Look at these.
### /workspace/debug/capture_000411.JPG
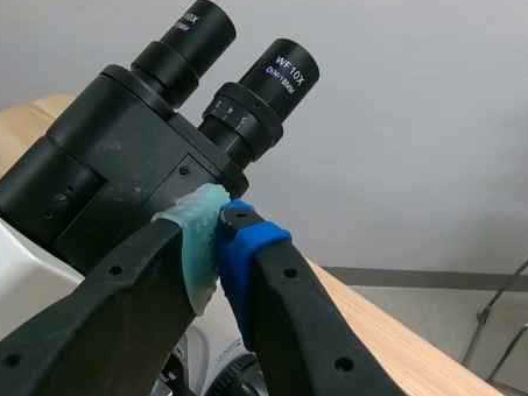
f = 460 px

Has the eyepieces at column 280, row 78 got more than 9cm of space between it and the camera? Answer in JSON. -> {"result": true}
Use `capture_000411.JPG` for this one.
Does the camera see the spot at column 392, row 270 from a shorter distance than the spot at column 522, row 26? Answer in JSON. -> {"result": false}
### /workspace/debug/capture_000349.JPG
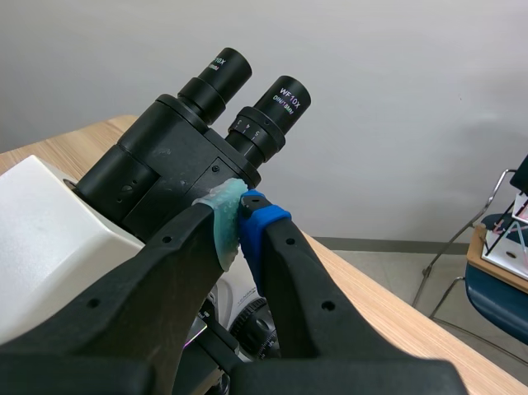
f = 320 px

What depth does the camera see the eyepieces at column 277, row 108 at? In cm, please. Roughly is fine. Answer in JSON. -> {"result_cm": 20}
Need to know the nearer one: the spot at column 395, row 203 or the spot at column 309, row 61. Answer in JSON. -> {"result": "spot at column 309, row 61"}
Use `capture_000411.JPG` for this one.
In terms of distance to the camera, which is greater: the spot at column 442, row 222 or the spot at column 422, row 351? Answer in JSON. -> {"result": "spot at column 442, row 222"}
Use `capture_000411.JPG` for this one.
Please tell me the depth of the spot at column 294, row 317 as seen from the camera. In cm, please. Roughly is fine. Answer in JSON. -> {"result_cm": 8}
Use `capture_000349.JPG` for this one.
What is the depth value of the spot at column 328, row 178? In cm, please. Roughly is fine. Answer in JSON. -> {"result_cm": 129}
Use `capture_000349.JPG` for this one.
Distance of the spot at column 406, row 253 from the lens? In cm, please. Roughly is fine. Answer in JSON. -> {"result_cm": 155}
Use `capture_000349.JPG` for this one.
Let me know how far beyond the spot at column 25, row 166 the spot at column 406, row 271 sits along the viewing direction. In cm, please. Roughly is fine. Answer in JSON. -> {"result_cm": 131}
